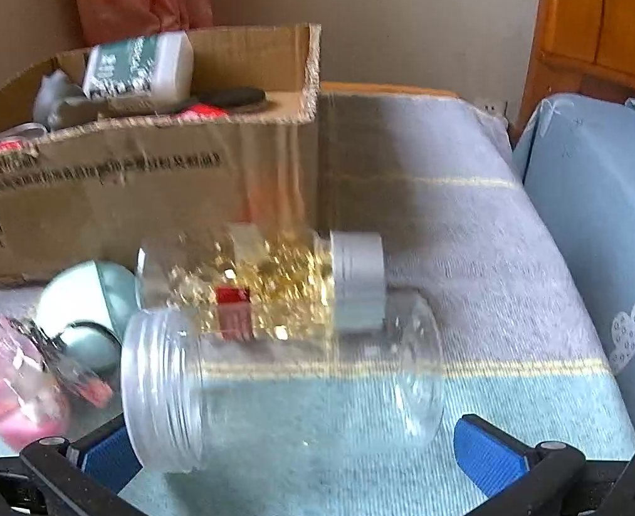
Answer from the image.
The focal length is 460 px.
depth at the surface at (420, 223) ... 0.258 m
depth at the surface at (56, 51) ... 0.679 m
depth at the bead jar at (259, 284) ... 0.170 m
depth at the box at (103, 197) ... 0.185 m
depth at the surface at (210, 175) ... 0.181 m
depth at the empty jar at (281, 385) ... 0.173 m
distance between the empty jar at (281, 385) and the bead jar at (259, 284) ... 0.039 m
